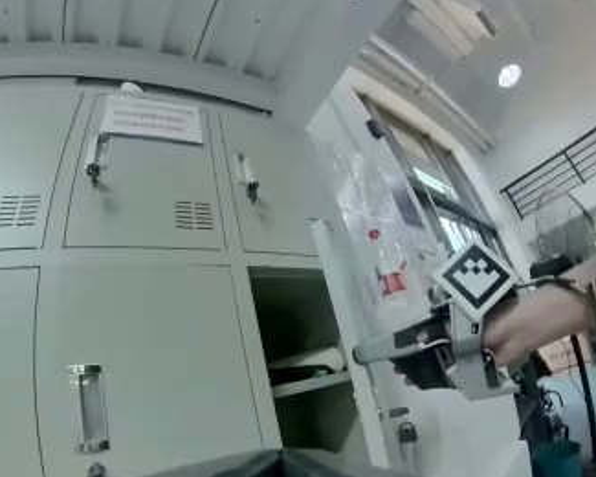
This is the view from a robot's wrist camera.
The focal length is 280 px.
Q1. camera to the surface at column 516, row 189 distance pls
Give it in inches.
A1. 201.0 in

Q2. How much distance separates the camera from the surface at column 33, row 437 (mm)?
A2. 179 mm

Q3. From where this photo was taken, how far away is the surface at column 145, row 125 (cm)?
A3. 54.6 cm

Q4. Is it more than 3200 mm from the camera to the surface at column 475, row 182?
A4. Yes

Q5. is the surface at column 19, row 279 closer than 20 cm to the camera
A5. No

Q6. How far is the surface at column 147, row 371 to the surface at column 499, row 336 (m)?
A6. 0.421 m

